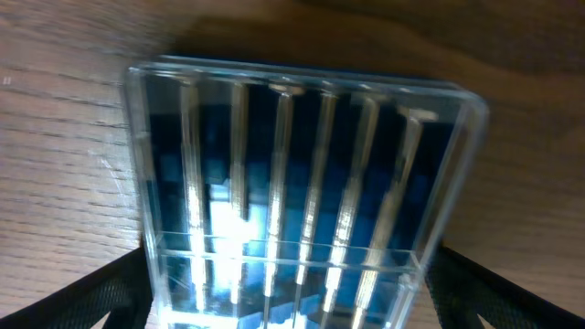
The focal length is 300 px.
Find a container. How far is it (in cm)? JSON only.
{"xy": [303, 163], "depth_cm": 7.3}
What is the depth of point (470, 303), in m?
0.075
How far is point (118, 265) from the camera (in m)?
0.078
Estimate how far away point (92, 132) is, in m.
0.078
